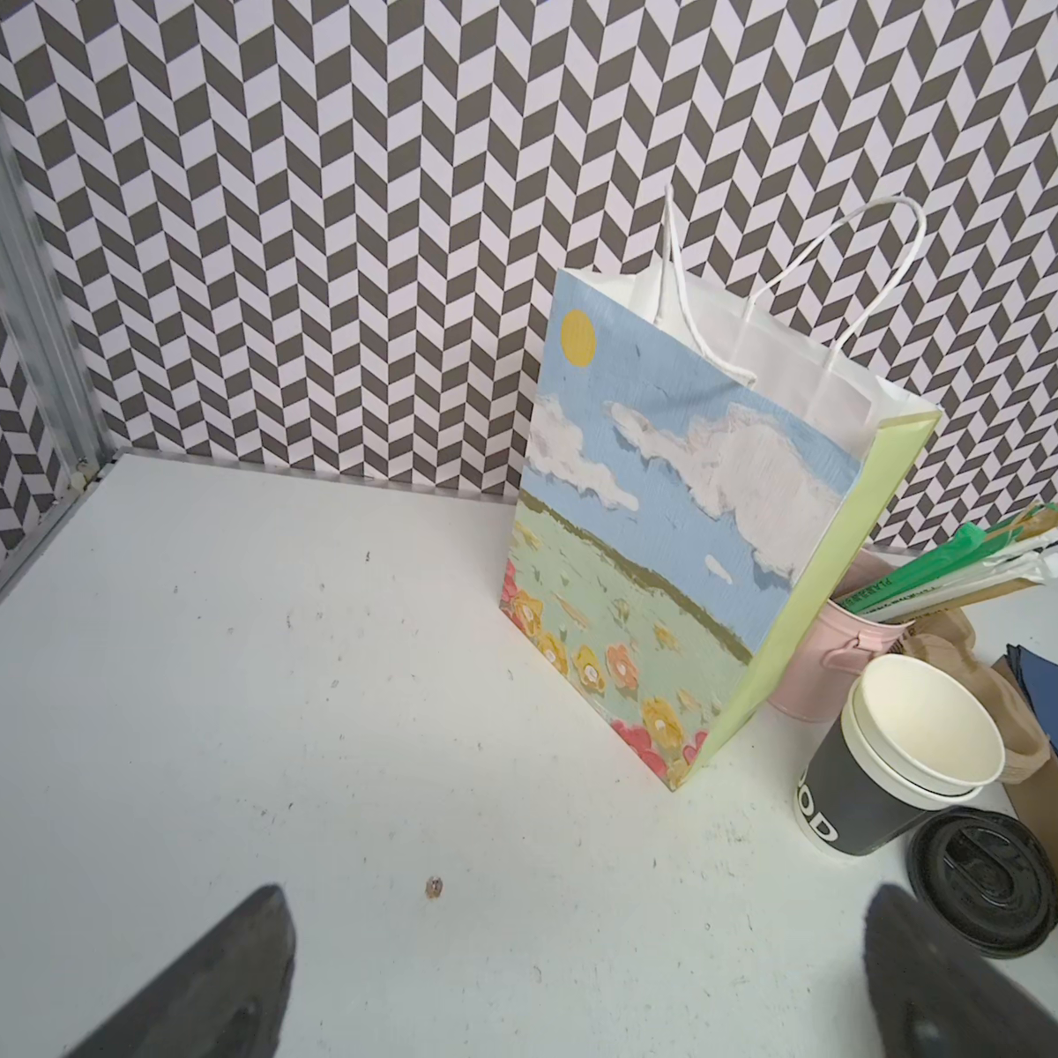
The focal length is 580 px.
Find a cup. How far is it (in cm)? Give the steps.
Pixel: (863, 802)
Opposite edges: (829, 849), (960, 687)
Size in the image = √((960 − 829)² + (849 − 687)²) = 208 px
Real size ≈ 13.8 cm
Depth = focal length × real size ÷ size in the image = 580 × 13.8 ÷ 208 = 38.5 cm
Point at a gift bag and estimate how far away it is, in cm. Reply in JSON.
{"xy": [722, 453], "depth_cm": 30.9}
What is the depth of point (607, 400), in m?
0.354
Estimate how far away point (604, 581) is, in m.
0.413
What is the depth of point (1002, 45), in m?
0.454
